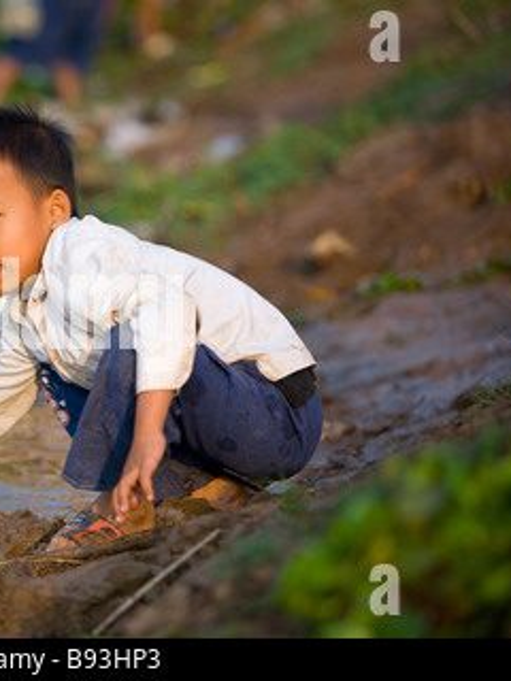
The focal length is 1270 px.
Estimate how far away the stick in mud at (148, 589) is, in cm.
211.3
